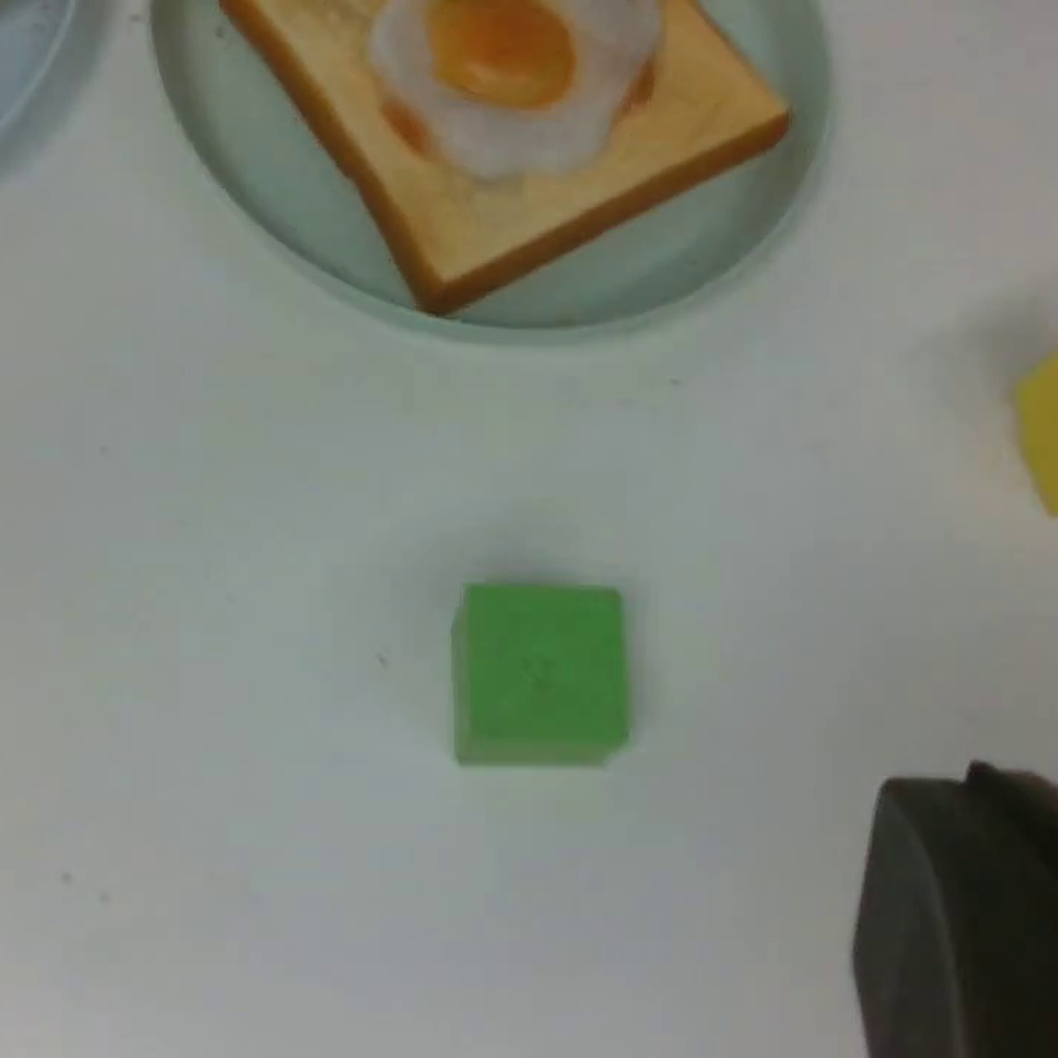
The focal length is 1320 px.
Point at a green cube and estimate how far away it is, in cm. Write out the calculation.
Position in the image: (538, 641)
Edges: (453, 674), (626, 674)
Size in the image = 626 - 453 = 173 px
Real size ≈ 3.7 cm
Depth = focal length × real size / size in the image = 1320 × 3.7 / 173 = 28.2 cm
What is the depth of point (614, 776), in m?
0.310
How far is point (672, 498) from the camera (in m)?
0.337
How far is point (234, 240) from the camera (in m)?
0.347
